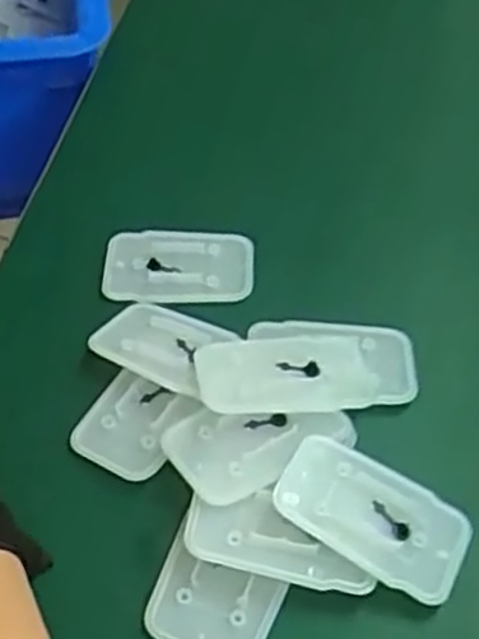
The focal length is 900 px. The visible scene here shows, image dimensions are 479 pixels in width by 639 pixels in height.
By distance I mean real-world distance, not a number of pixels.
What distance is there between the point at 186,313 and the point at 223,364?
0.145 ft

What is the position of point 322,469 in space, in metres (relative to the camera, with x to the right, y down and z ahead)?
(0.031, 0.057, 0.342)

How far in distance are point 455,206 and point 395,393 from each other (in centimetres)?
13.9

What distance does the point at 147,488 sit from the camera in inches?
13.63

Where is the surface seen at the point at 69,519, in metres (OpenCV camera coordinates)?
(-0.066, 0.078, 0.342)

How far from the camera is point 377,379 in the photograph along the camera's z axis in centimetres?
38.0

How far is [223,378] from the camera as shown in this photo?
0.364 m

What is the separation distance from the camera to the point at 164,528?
1.092 feet

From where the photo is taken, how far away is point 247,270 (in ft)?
1.368

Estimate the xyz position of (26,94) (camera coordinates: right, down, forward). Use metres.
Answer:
(-0.129, -0.136, 0.540)

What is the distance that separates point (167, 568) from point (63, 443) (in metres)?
0.076

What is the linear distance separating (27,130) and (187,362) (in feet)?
0.865

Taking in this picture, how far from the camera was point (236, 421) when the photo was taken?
354 mm

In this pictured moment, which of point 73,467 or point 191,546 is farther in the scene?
point 73,467

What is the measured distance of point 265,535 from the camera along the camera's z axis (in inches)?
12.85

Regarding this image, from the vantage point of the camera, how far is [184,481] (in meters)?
0.341

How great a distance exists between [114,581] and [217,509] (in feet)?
0.152

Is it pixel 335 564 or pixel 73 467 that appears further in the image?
pixel 73 467

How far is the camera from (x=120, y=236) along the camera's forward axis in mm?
433
